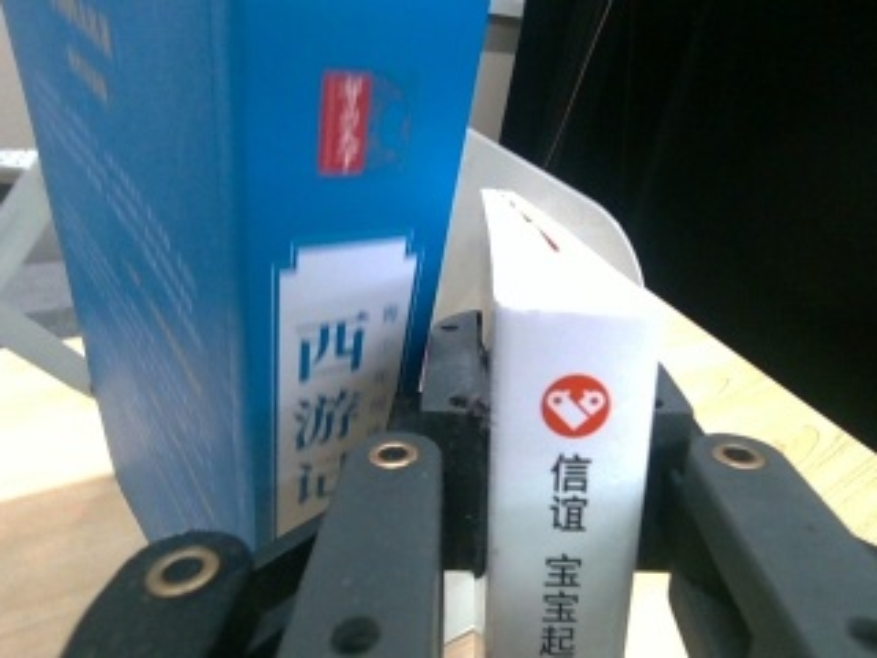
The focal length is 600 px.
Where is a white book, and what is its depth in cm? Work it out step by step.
Location: (574, 322)
Opposite edges: (490, 423), (652, 422)
Apparent size = √((652 - 490)² + (423 - 422)²) = 162 px
Actual size ≈ 1.8 cm
Distance from the camera = focal length × actual size / apparent size = 600 × 1.8 / 162 = 6.7 cm
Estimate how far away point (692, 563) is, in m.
0.072
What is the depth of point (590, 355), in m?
0.065
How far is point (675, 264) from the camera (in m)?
1.440
